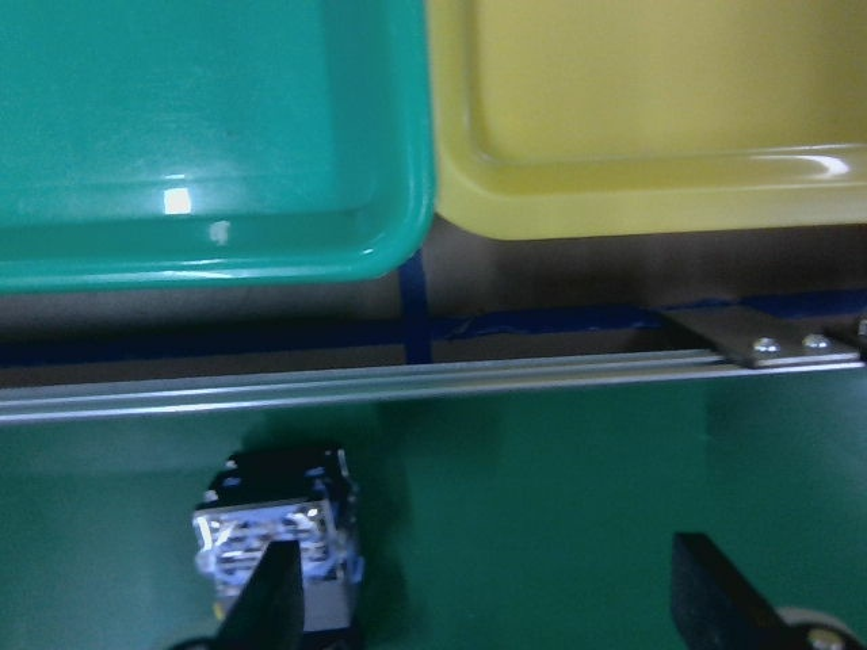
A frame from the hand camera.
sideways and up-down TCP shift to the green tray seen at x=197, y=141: left: 0.095 metres, then up: 0.114 metres
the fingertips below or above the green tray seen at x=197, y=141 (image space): below
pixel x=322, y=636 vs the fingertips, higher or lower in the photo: lower
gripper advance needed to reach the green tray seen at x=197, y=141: 0.071 metres
